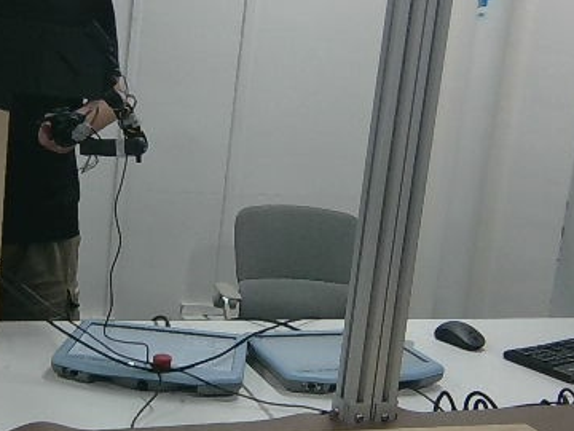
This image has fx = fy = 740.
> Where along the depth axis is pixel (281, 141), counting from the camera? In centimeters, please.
I'd estimate 285.2 centimeters.
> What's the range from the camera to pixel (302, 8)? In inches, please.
Its depth is about 109.5 inches.
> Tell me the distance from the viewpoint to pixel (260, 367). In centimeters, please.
I'd say 125.1 centimeters.
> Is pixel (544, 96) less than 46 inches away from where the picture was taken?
no
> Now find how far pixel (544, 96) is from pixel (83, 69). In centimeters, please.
roughly 193.2 centimeters
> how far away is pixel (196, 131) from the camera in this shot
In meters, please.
That's 2.695 meters.
